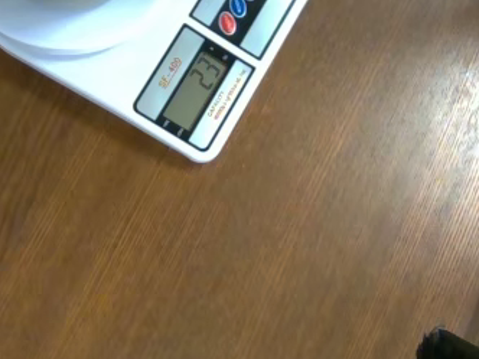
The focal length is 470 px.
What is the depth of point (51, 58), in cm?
29.5
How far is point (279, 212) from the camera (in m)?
0.314
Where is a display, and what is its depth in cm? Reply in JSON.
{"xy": [199, 84], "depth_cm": 30.5}
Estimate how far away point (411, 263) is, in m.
0.314
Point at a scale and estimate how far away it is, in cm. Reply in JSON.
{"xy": [162, 52], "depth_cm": 30.2}
